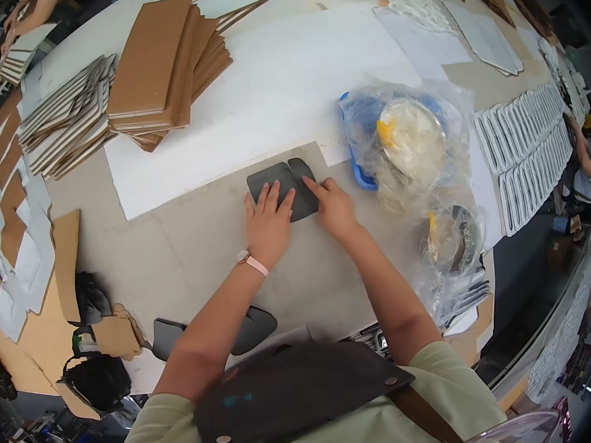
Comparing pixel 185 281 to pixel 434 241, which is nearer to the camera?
pixel 434 241

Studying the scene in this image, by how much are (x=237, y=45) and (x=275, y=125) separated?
0.789 feet

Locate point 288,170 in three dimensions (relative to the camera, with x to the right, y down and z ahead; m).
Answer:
(-0.013, -0.105, 0.501)

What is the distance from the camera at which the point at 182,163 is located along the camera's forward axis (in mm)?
486

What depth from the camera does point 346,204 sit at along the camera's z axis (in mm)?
452

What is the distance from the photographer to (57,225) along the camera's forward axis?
0.436 m

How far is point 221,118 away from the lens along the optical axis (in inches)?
19.34

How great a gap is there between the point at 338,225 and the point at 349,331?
0.889ft

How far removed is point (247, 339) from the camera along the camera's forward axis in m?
0.482

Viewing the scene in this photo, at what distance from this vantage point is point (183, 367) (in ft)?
0.837

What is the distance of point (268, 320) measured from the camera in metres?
0.501

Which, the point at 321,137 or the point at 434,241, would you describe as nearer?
the point at 434,241

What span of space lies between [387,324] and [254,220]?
0.983ft

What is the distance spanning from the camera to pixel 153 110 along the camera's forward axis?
1.090 feet

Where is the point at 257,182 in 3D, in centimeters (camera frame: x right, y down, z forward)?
(-7.7, -8.0, 49.7)

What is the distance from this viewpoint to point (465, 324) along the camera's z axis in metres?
0.594

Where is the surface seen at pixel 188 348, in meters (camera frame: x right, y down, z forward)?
(-0.142, 0.177, 0.284)

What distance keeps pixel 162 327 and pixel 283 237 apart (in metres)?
0.364

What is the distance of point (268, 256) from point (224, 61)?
436 mm

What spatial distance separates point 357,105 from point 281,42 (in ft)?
0.953
